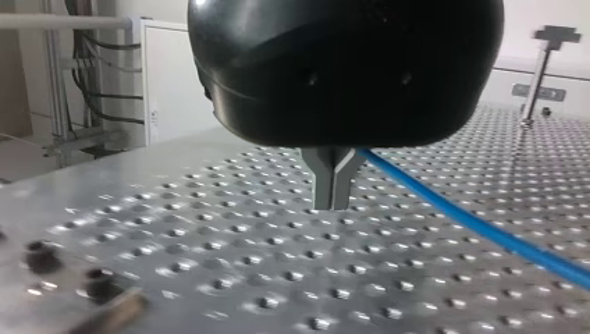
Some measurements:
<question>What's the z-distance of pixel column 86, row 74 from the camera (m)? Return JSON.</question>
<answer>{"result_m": 1.856}</answer>
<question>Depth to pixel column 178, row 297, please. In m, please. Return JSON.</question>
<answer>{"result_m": 0.150}</answer>
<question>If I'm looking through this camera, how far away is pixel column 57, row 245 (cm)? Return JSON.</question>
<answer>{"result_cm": 17.3}</answer>
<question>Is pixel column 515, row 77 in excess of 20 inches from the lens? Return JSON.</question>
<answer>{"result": true}</answer>
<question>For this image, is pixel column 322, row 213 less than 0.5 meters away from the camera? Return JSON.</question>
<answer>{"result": true}</answer>
